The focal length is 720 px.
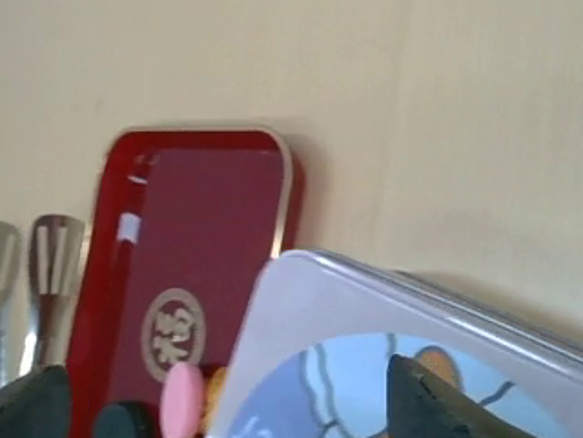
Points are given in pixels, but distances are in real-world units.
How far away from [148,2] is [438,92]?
246 millimetres

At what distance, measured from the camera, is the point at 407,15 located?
342mm

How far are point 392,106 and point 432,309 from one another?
13.0 centimetres

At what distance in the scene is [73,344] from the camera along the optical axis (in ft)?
1.501

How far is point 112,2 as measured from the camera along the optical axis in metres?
0.521

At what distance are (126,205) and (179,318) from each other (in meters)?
0.095

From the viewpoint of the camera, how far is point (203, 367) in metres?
0.383

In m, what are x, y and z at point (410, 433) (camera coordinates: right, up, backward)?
(0.020, -0.036, -0.120)

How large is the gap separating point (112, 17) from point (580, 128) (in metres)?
0.351

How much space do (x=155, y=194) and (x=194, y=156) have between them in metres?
0.039

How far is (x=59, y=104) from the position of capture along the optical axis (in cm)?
54.5

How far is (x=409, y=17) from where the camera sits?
1.119 feet

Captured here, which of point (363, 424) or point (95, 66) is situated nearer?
point (363, 424)

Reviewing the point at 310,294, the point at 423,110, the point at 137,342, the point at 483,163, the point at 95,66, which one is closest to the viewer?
the point at 310,294

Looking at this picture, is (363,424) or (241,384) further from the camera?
(241,384)

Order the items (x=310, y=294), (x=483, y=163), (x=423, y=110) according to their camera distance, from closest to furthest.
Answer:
(x=310, y=294) → (x=483, y=163) → (x=423, y=110)

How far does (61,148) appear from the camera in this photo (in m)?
0.531

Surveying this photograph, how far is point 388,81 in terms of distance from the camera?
1.119 feet

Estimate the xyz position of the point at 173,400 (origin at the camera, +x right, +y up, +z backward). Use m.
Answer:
(-0.062, -0.095, -0.368)

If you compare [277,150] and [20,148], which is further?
[20,148]

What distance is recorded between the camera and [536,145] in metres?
0.288

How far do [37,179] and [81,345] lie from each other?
0.158m

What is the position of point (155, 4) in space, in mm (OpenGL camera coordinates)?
(-90, 140, -482)
